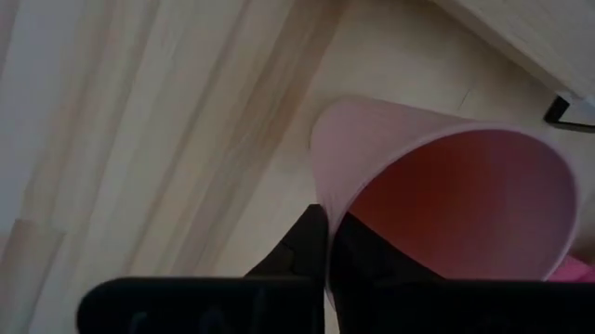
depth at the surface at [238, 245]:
200 millimetres
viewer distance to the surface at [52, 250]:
178 millimetres
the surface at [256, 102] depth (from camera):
175 millimetres
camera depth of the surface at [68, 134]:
162 millimetres
